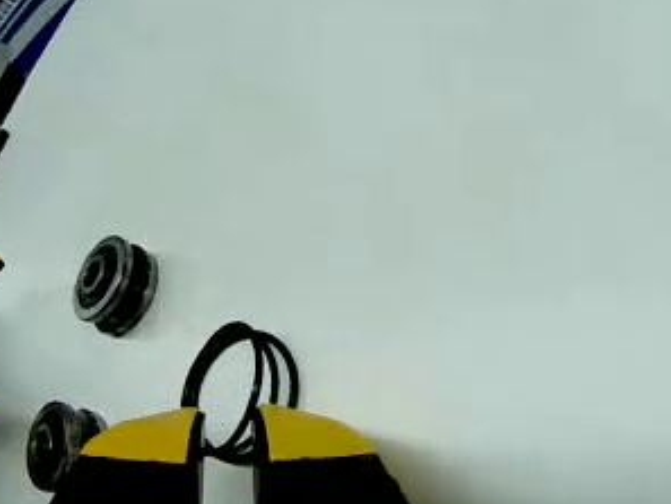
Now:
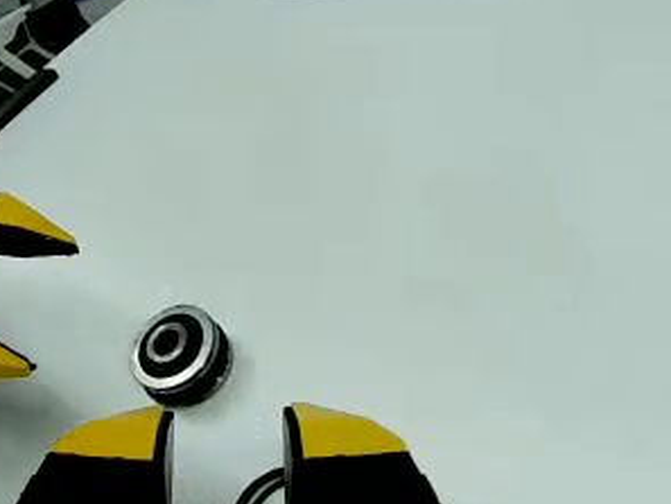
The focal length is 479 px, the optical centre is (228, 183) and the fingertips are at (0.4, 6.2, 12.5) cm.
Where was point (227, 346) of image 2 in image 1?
[146, 261]
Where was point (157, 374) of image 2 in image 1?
[91, 304]
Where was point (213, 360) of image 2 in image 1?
[130, 272]
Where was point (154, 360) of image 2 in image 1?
[86, 293]
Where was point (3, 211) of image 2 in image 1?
out of view
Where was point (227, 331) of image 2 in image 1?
[145, 248]
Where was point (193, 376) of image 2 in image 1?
[116, 291]
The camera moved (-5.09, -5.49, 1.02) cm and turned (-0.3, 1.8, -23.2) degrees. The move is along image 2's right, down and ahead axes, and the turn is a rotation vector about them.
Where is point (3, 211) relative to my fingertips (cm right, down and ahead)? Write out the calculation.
Same point in image 1: out of view, so can't triangulate
Depth by eye: about 20.9 cm
Right of the camera: about -10.6 cm
Down from the camera: about 1.3 cm
From the fingertips = (right, down, depth) - fingertips = (-10.6, 1.3, 20.9) - (0.4, 6.2, 12.5) = (-11.0, -4.9, 8.4) cm
If I closed now, would that point be between the fingertips? no
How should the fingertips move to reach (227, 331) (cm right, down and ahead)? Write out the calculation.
Same point in image 1: (145, 248)
Lens distortion: small
With the camera's turn undone = (145, 248) rotated by (0.3, -1.8, 23.2) degrees = (111, 205)
Parallax in y = 205 - 331 = -126 px
Pixels from centre = 205 - 183 = 22 px
Depth = (focal length * move down - pixels from centre * move ahead) / parallax = (479 * (-5.49) - 22 * 1.02) / (-126) = (-2629.71 - 22.44) / (-126) = -2652.15 / (-126) = 21.0 cm
Right of the camera: about 0.0 cm
Down from the camera: about 6.7 cm
From the fingertips = (right, down, depth) - fingertips = (0.0, 6.7, 21.0) - (0.4, 6.2, 12.5) = (-0.4, 0.5, 8.5) cm
If I closed now, would that point be between the fingertips? no
